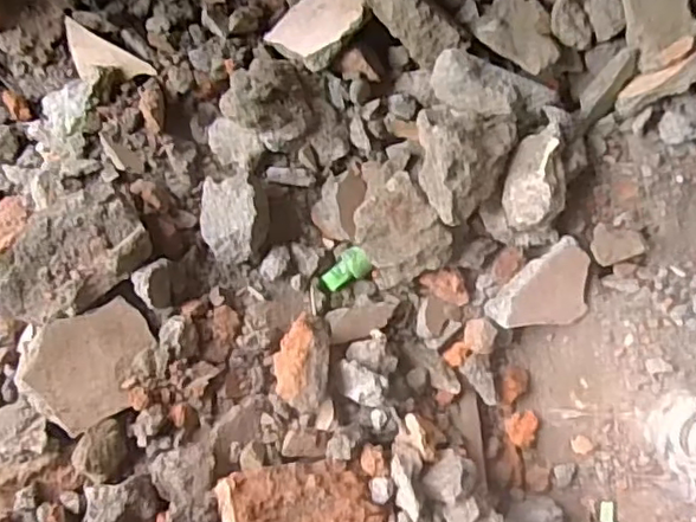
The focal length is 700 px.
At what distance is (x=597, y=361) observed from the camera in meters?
0.459

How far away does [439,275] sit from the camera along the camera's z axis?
0.462m

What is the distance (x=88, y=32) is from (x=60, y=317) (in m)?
0.187

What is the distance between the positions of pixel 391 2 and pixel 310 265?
17.2cm

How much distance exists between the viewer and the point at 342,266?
18.14 inches

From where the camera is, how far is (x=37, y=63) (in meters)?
0.466

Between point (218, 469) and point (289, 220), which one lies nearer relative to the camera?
point (218, 469)

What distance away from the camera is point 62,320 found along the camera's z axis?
0.395m

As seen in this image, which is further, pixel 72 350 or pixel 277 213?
pixel 277 213

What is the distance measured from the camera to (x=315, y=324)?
1.423ft

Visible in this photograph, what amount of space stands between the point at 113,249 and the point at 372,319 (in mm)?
166

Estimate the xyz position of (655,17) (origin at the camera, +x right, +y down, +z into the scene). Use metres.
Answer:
(0.185, -0.147, 0.425)

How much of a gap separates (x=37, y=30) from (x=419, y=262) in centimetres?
29.4

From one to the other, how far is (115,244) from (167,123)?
9.7cm

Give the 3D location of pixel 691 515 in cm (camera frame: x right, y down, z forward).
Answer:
(21.9, 16.2, 45.7)

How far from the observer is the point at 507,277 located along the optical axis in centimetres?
46.0

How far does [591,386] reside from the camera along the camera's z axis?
0.461 metres

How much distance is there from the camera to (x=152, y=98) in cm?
44.4

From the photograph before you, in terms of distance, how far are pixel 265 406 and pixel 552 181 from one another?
0.723ft

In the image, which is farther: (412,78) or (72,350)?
(412,78)

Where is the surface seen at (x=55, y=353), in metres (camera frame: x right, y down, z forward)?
(-0.164, 0.052, 0.387)
